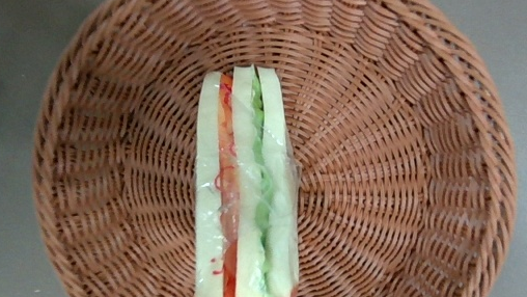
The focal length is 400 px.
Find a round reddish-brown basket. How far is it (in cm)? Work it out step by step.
Location: (399, 176)
Opposite edges: (57, 272), (489, 73)
Apparent size = √((489 - 57)² + (272 - 73)²) = 476 px
Physical size ≈ 29.3 cm
Depth = focal length · physical size / apparent size = 400 · 29.3 / 476 = 24.6 cm
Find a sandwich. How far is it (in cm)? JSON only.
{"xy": [245, 197], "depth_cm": 19.8}
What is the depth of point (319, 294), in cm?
29.7
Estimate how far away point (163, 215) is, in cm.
29.5
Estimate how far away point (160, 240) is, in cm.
29.9
